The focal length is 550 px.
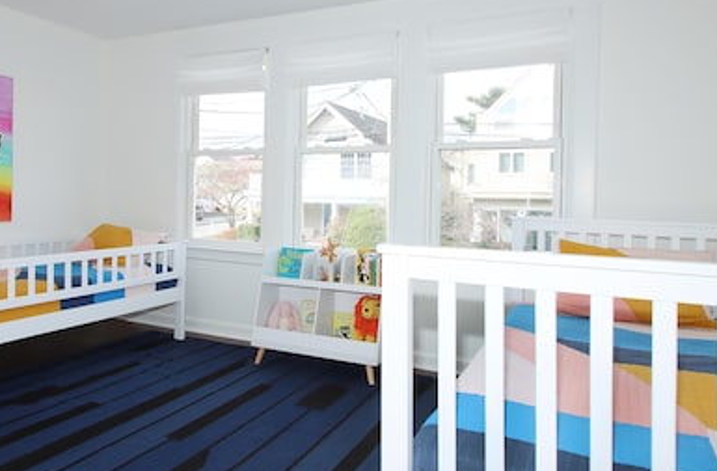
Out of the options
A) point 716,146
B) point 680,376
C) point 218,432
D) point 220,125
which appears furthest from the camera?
point 220,125

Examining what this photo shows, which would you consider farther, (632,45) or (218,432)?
(632,45)

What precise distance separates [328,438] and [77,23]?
3.30m

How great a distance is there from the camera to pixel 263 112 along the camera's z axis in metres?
3.72

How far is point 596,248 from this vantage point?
2.45 meters

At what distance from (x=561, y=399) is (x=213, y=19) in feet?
10.8

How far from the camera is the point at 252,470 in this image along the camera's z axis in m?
2.05

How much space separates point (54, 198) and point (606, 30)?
366 centimetres

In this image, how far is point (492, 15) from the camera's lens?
3.07 metres

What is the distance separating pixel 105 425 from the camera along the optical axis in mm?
2304

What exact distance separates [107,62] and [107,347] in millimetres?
2262

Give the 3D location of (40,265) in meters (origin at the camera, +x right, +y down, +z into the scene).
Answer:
(-1.81, 0.17, 2.92)

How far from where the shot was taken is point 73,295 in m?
2.82

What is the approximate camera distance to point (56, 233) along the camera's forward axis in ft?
12.5

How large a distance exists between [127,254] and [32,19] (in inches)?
72.4

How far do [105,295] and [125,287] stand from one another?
138 millimetres

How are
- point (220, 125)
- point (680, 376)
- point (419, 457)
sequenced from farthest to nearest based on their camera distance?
point (220, 125) → point (680, 376) → point (419, 457)

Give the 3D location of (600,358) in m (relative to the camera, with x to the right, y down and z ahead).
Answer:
(0.40, 0.20, 0.99)

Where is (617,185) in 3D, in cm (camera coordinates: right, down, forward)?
(128, -26, 293)

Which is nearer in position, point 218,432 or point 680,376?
point 680,376

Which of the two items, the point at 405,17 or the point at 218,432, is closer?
the point at 218,432

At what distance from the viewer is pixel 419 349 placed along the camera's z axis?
3.38 metres

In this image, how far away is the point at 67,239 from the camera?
3884mm
